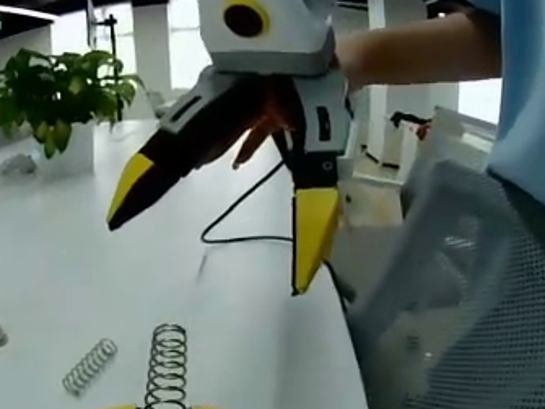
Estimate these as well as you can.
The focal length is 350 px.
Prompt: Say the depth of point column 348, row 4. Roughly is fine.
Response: 451 cm.

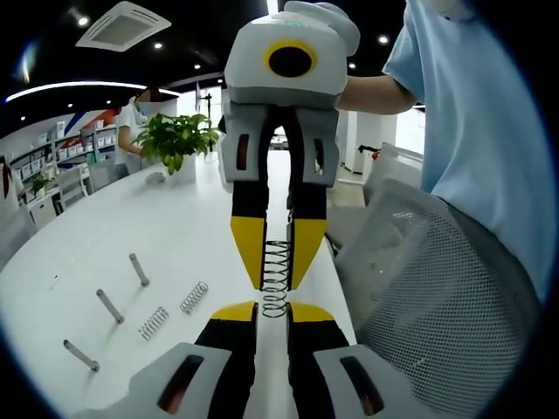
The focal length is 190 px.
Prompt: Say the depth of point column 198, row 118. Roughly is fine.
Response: 62 cm.

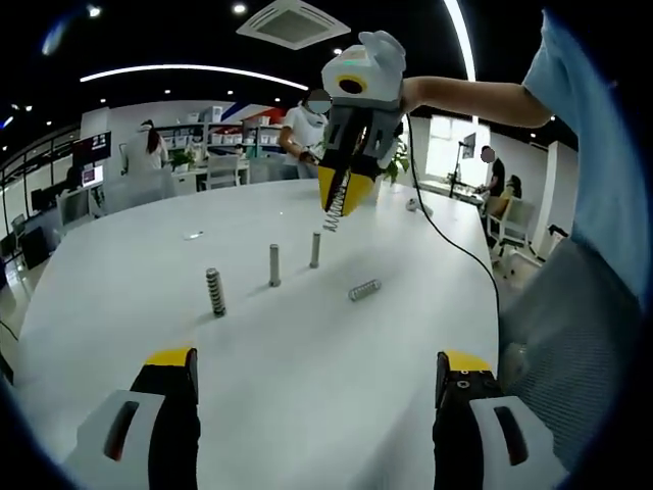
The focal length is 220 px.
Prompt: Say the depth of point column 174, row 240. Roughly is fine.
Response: 40 cm.

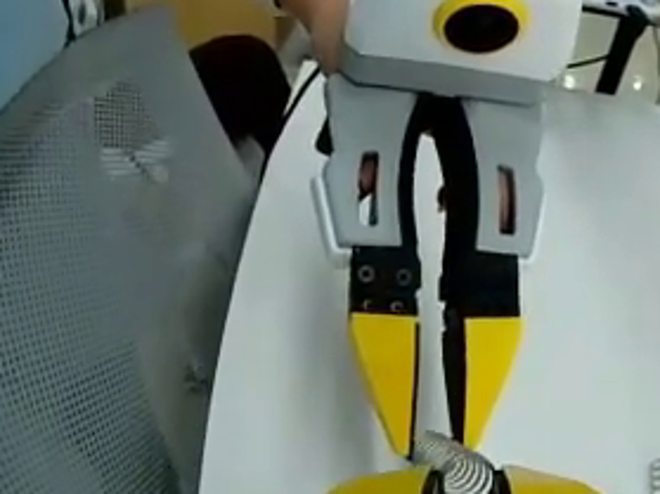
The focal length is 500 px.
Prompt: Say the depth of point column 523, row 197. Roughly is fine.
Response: 17 cm.

